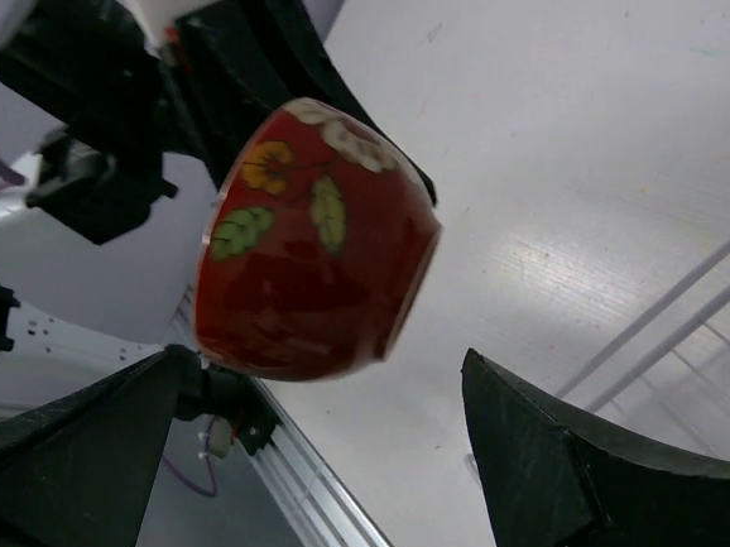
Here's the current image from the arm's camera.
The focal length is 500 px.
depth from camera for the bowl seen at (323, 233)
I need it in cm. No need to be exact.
Its depth is about 15 cm.
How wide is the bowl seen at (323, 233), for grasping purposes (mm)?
About 74 mm across.
